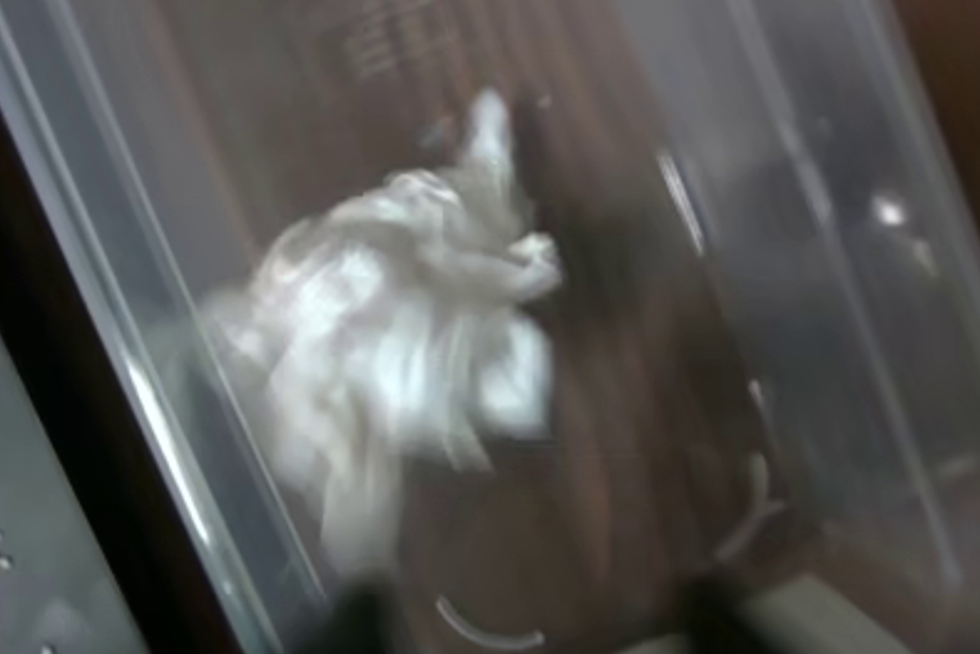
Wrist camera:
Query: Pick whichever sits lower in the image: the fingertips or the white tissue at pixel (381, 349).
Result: The fingertips.
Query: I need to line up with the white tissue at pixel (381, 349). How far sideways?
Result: Left: 3.3cm.
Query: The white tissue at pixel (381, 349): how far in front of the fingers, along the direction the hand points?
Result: Approx. 9.3cm.
